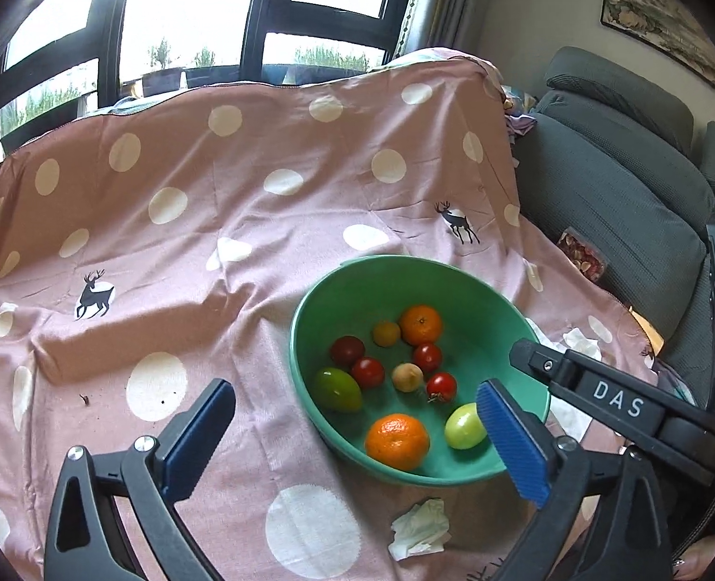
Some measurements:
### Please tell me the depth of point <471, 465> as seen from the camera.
Its depth is about 0.186 meters.

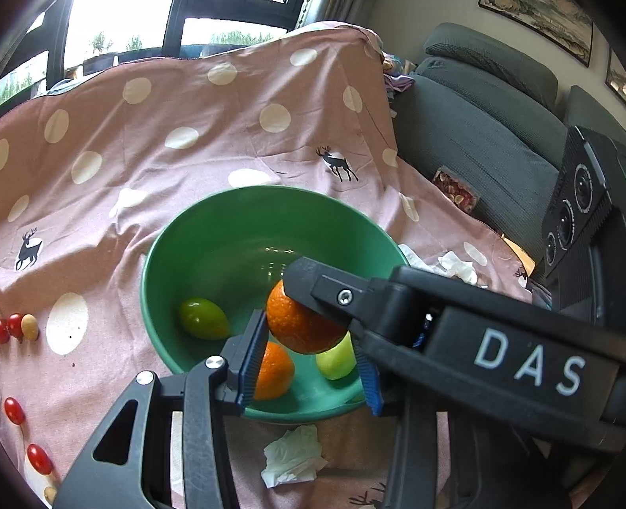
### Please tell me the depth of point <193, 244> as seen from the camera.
Its depth is about 0.190 meters.

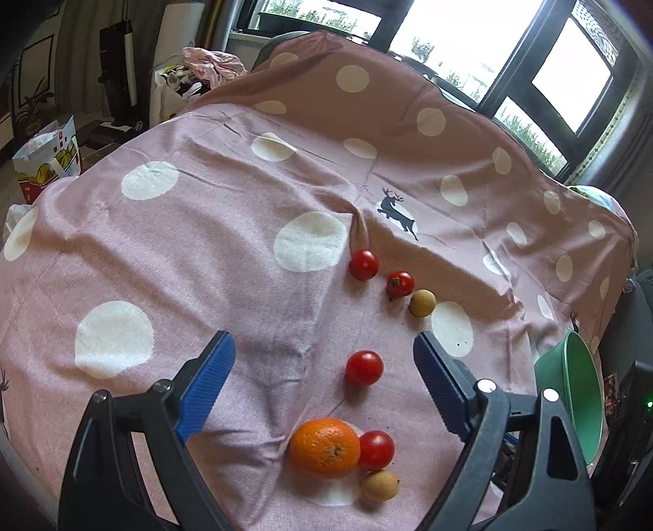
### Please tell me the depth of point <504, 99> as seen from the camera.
Its depth is about 0.743 meters.

